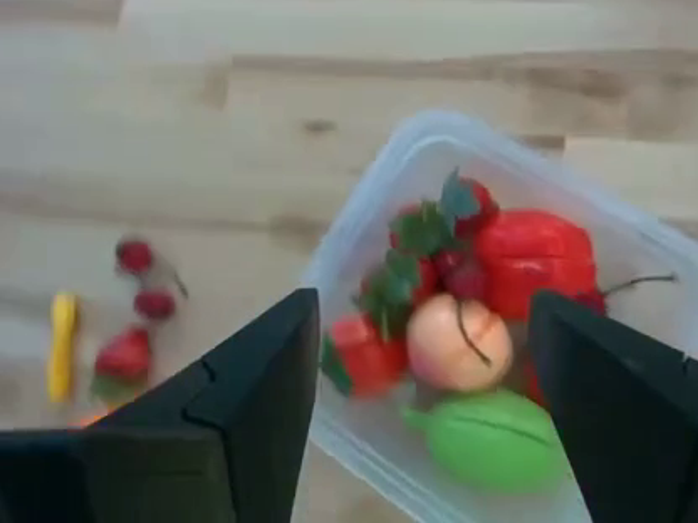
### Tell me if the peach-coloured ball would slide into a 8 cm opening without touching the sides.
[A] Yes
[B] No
[A] Yes

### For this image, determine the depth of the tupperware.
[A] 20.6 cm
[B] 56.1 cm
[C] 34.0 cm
[C] 34.0 cm

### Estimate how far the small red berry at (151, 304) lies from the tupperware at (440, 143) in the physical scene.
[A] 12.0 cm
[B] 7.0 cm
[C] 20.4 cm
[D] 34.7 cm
[C] 20.4 cm

